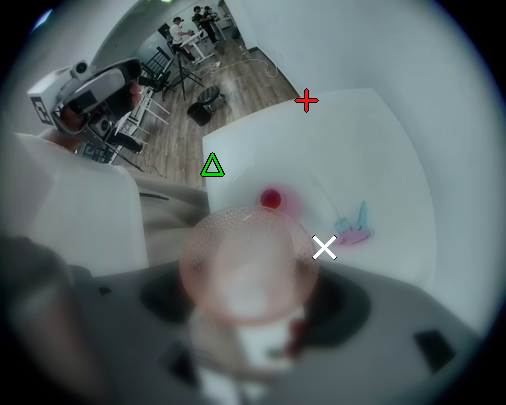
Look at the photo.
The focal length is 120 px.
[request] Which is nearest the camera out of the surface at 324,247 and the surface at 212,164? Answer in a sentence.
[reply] The surface at 324,247 is closest.
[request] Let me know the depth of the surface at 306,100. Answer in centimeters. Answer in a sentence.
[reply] It's roughly 27.7 centimeters from the lens.
